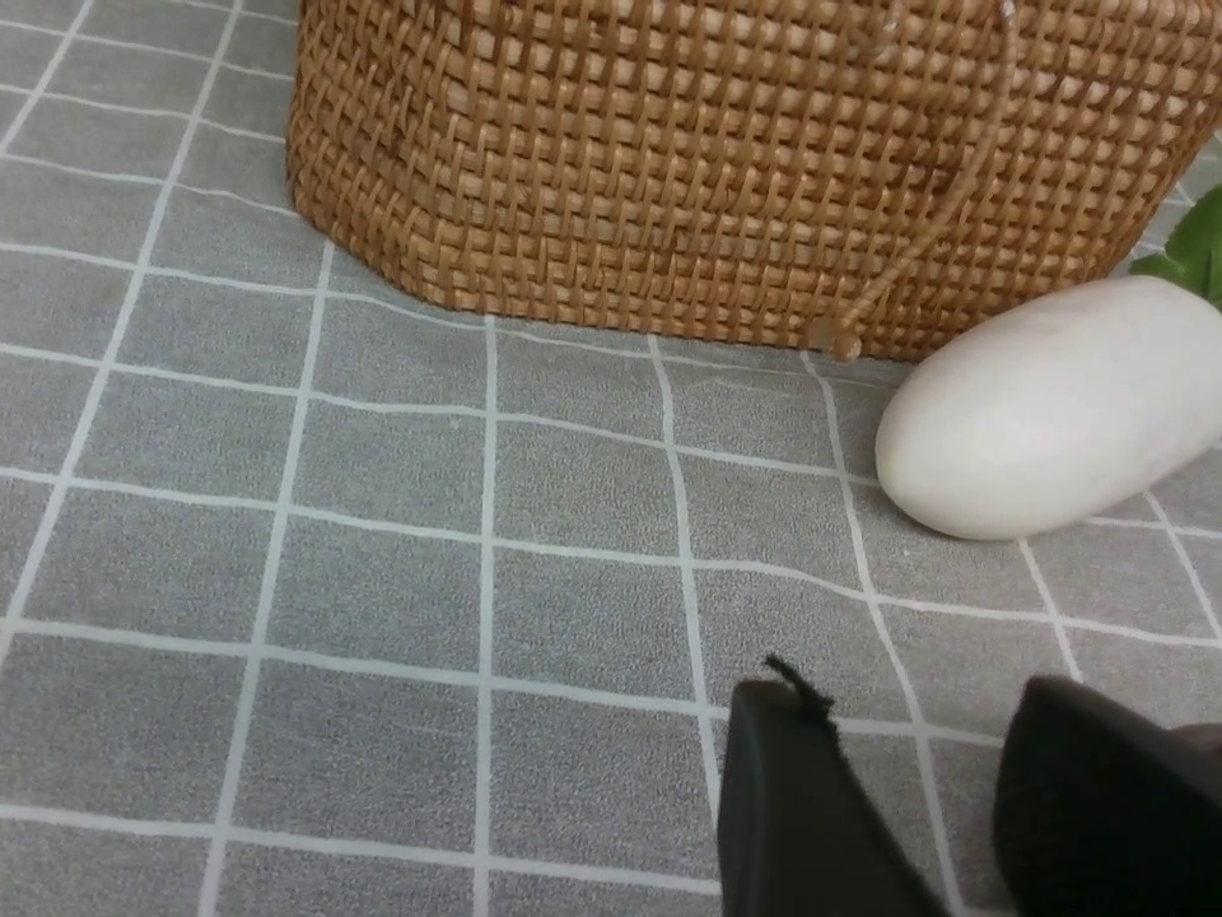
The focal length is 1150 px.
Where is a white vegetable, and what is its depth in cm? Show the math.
Pixel: (1082, 392)
Edge pixels: (1014, 310), (1104, 508)
Span in the image = sqrt((1104 - 1014)^2 + (508 - 310)^2) = 217 px
Actual span: about 5.5 cm
Distance = focal length * actual span / span in the image = 1150 * 5.5 / 217 = 29.1 cm
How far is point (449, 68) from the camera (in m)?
0.279
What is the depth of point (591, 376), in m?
0.320
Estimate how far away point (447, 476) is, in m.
0.282
